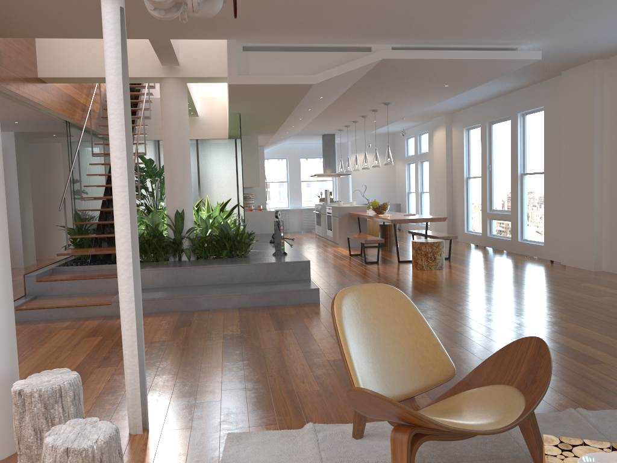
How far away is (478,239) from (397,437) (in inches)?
362

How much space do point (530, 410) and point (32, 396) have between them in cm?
190

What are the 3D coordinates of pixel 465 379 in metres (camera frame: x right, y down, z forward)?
(0.67, 0.64, 2.30)

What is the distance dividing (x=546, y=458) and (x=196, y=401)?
217 centimetres

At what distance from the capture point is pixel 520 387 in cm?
204

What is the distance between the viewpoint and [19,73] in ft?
18.4

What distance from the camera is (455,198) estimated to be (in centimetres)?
1141

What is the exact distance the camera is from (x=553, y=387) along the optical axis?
10.0 feet

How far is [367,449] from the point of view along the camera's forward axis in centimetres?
239

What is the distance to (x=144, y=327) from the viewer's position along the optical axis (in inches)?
189

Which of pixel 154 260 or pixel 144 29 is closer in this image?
pixel 144 29

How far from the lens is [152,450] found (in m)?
2.47

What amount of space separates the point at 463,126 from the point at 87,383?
9298 millimetres

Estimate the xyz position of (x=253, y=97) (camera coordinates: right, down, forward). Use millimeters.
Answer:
(-637, -1549, 6172)

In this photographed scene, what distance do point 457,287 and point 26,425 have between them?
4.92m

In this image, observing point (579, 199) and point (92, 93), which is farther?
point (92, 93)

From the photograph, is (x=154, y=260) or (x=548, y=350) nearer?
(x=548, y=350)

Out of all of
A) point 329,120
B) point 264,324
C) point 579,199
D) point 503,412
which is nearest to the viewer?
point 503,412

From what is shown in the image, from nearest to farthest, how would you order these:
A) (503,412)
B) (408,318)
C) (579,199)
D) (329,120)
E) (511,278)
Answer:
1. (503,412)
2. (408,318)
3. (511,278)
4. (579,199)
5. (329,120)

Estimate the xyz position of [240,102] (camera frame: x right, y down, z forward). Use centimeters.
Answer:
(-83, -157, 651)

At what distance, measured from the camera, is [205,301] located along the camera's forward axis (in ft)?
17.8

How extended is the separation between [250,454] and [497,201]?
8.42 meters

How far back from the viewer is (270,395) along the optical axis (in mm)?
3076
